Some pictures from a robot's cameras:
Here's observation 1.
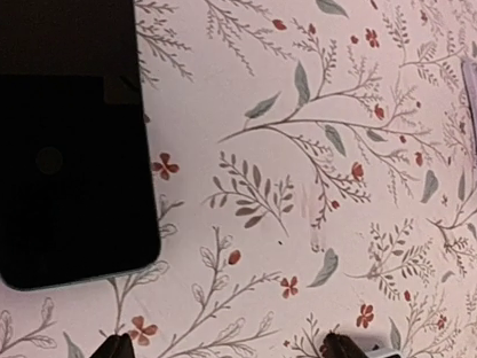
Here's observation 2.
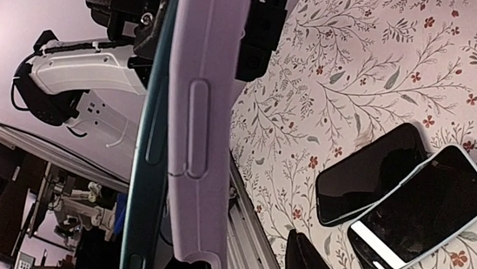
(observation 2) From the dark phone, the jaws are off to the left as seen in the photo.
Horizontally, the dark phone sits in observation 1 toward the left.
